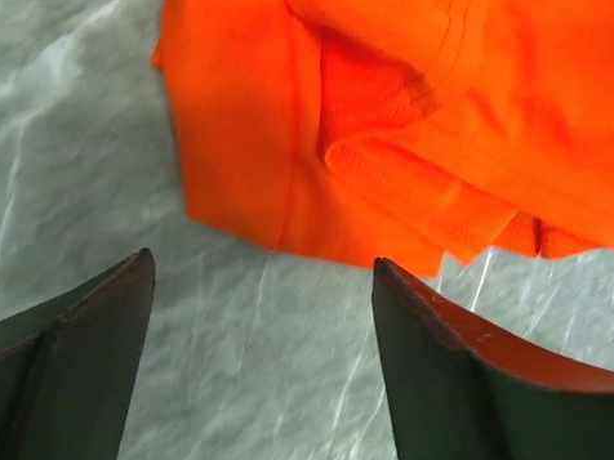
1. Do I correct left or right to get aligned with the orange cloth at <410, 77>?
right
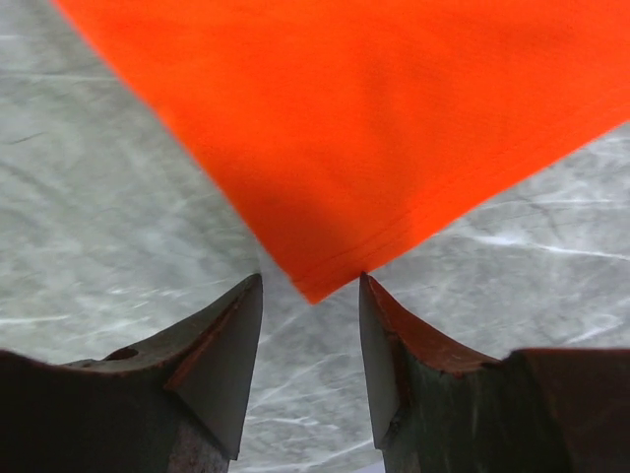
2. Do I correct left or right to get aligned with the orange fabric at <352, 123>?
right
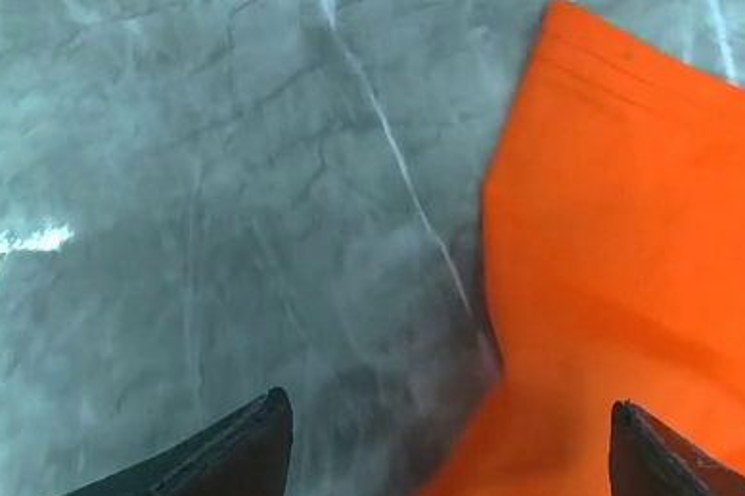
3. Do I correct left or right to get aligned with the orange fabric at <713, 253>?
right
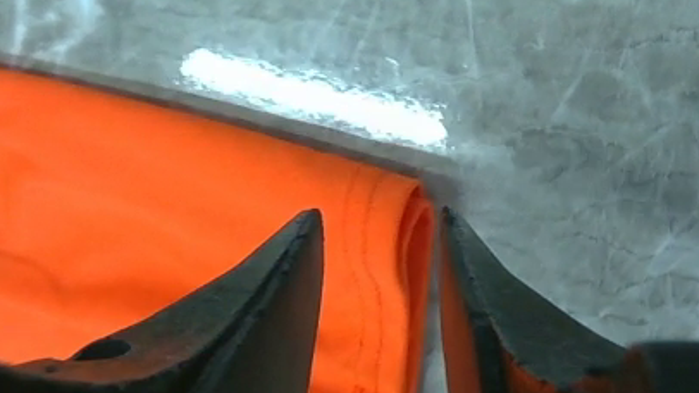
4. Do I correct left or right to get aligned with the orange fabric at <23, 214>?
left
